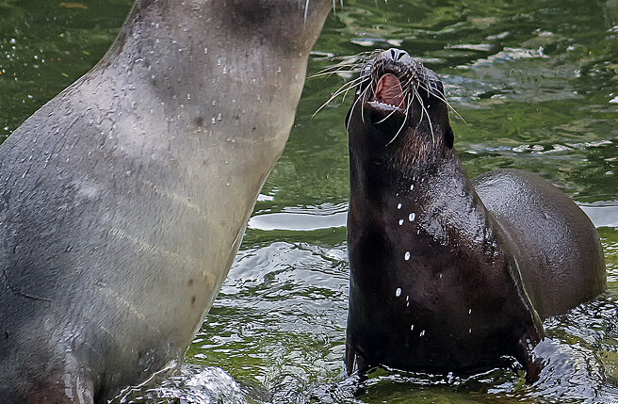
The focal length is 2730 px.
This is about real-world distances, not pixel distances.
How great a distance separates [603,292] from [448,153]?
64.2 inches

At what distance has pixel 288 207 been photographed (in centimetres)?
1481

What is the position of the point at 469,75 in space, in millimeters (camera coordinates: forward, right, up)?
(18211, 1072, 843)

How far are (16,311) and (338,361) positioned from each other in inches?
110

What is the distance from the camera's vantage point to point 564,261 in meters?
12.1

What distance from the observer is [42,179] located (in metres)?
9.00

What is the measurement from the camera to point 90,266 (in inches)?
344

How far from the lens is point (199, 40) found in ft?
30.7

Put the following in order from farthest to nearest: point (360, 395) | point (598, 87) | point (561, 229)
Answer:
point (598, 87), point (561, 229), point (360, 395)

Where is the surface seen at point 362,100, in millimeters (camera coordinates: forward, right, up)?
(10828, 211, 404)

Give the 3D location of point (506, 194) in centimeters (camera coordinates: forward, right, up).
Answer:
(1267, 92, 4)

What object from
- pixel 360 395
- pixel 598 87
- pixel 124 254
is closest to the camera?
pixel 124 254

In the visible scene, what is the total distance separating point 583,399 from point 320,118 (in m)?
7.53

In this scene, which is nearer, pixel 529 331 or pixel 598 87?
pixel 529 331

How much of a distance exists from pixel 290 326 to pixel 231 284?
96 cm

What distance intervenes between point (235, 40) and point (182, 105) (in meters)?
0.35

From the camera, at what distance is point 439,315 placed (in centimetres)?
1069

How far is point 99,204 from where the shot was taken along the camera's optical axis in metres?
8.84

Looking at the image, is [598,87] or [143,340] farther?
[598,87]

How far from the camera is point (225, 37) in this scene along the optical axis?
30.8 ft

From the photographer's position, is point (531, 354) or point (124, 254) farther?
point (531, 354)

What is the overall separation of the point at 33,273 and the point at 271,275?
14.6ft

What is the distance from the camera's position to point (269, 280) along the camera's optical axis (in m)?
13.1
